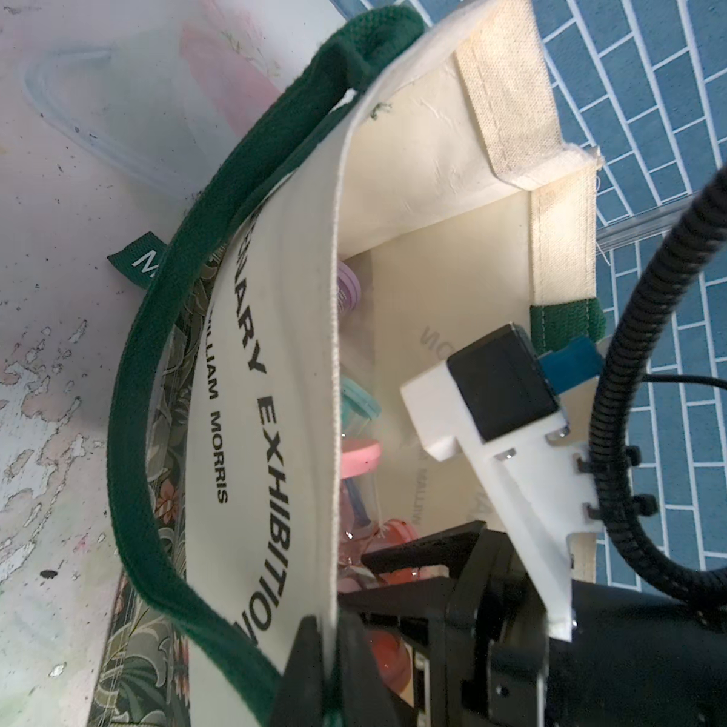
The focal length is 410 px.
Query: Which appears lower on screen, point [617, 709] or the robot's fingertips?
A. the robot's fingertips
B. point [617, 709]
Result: B
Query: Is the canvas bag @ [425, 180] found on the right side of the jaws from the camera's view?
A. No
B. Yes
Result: B
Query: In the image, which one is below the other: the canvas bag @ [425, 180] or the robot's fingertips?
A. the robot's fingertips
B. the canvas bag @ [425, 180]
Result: A
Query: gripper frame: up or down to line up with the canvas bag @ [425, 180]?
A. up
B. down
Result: A
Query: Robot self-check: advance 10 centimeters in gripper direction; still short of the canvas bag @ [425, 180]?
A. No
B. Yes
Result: B
